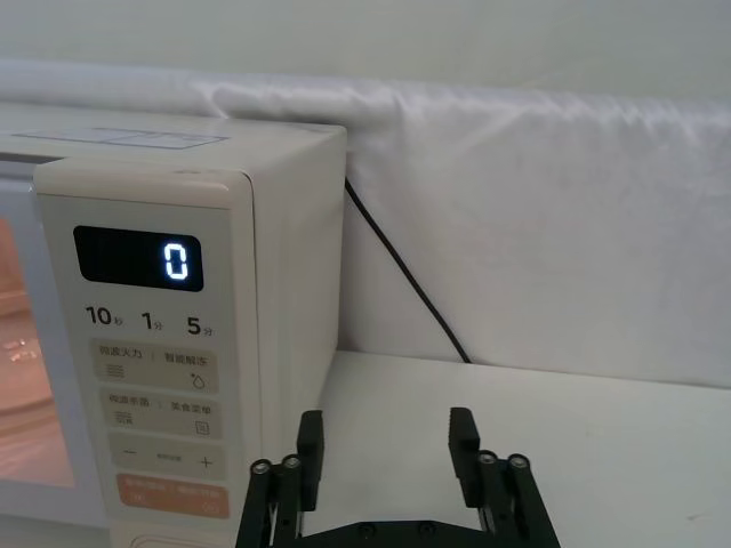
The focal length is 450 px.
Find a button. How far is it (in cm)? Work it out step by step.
Location: (201, 461)
Edge pixels: (110, 449), (224, 464)
Span in the image = sqrt((224 - 110)**2 + (464 - 449)**2) = 115 px
Real span ~ 5.8 cm
Distance from the camera = focal length * real span / span in the image = 450 * 5.8 / 115 = 22.7 cm
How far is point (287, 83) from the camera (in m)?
0.428
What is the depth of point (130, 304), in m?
0.188
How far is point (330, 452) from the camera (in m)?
0.387
